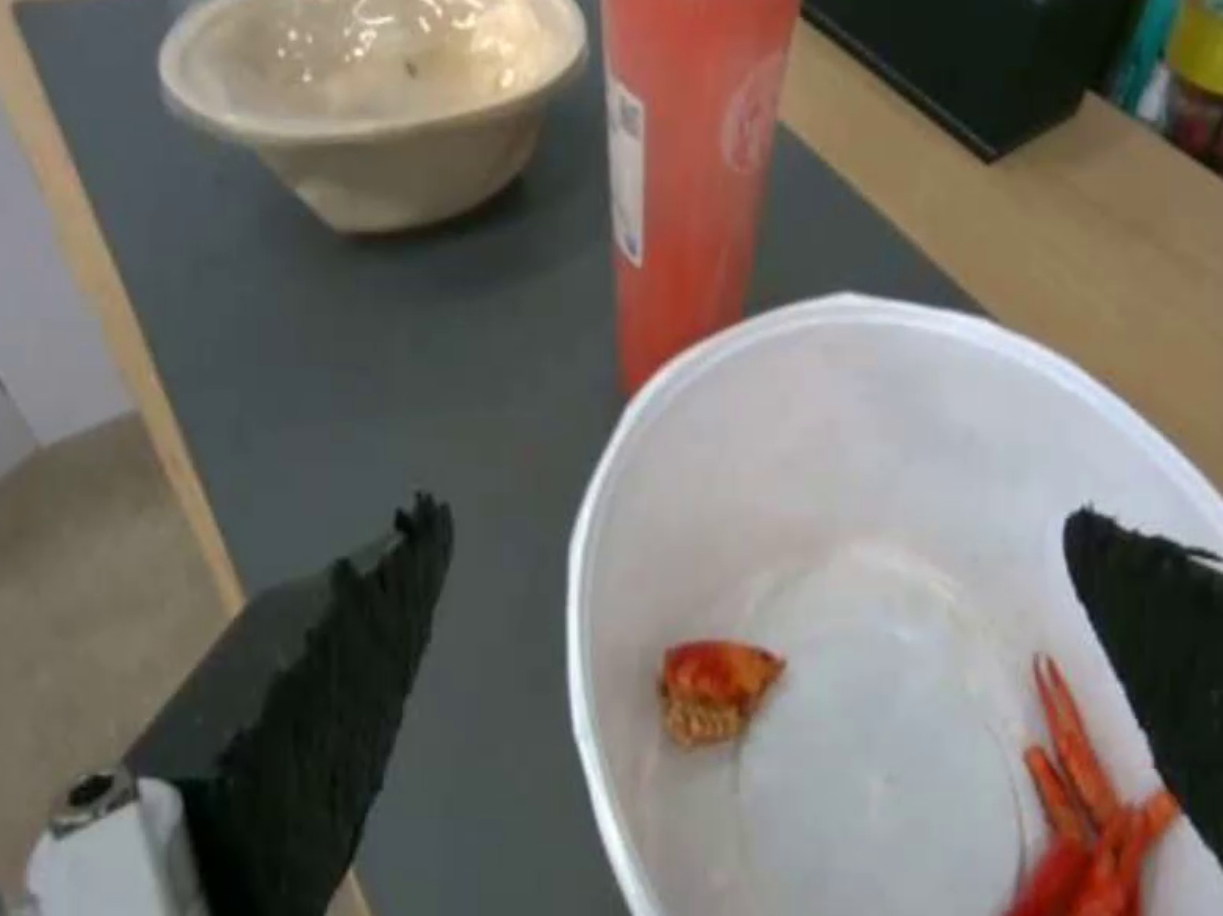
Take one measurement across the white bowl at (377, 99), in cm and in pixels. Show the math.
Real size ≈ 17.7 cm
Edge pixels: (166, 99), (547, 99)
Size in the image = 547 - 166 = 381 px
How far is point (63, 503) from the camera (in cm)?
117.7
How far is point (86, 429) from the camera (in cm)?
125.3
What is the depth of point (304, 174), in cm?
38.6
